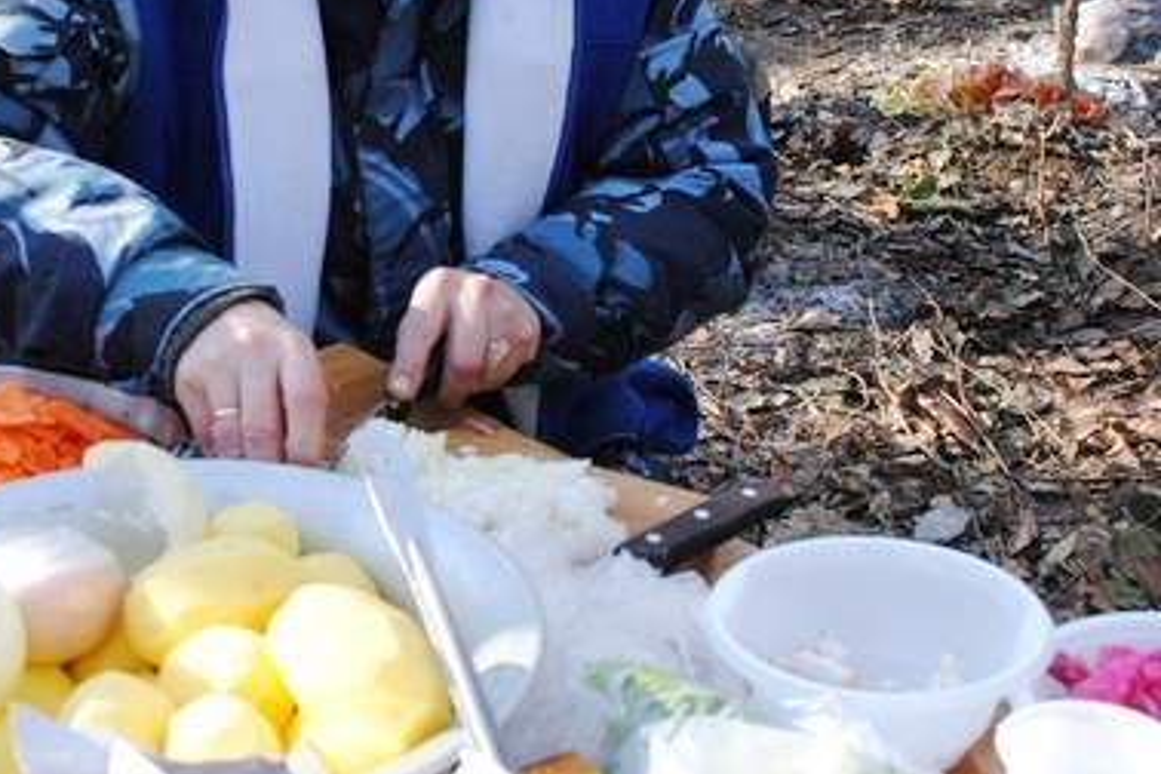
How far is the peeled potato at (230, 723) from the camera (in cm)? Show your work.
Endpoints: (164, 750), (282, 743)
Physical span ≈ 7.3 cm
Span in the image = √((282 − 164)² + (750 − 743)²) = 118 px
Focal length ≈ 1810 px
Depth = focal length × physical span / span in the image = 1810 × 7.3 / 118 = 112.0 cm
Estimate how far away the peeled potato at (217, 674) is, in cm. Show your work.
Endpoints: (159, 670), (293, 709)
Physical span ≈ 9.2 cm
Span in the image = √((293 − 159)² + (709 − 670)²) = 140 px
Depth = focal length × physical span / span in the image = 1810 × 9.2 / 140 = 118.9 cm
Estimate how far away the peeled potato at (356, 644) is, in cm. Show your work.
Endpoints: (269, 654), (432, 654)
Physical span ≈ 10.7 cm
Span in the image = 432 − 269 = 163 px
Depth = focal length × physical span / span in the image = 1810 × 10.7 / 163 = 118.8 cm
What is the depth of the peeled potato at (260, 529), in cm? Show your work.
Endpoints: (208, 523), (301, 542)
Physical span ≈ 7.4 cm
Span in the image = √((301 − 208)² + (542 − 523)²) = 95 px
Depth = focal length × physical span / span in the image = 1810 × 7.4 / 95 = 141.0 cm
